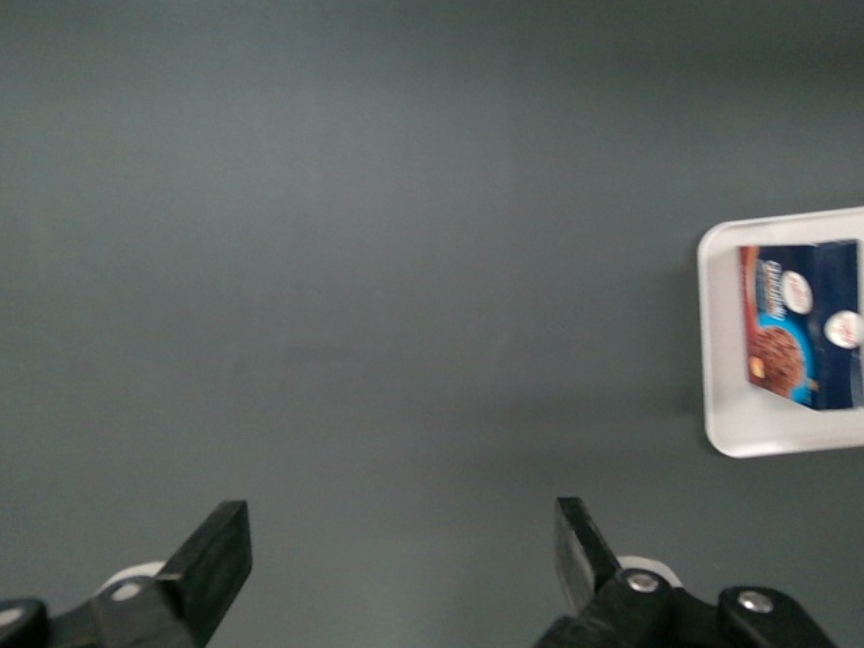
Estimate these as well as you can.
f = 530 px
Query: Horizontal and vertical move so the jaws point at the box at 799,289?
(A) right by 11.5 inches and down by 1.7 inches (B) left by 11.5 inches and up by 1.7 inches (C) left by 11.5 inches and down by 1.7 inches (D) right by 11.5 inches and up by 1.7 inches
Result: D
Query: how much further does the gripper need to advance to be level with the box at 799,289
(A) 4.5 inches (B) 9.6 inches (C) 20.4 inches
Result: B
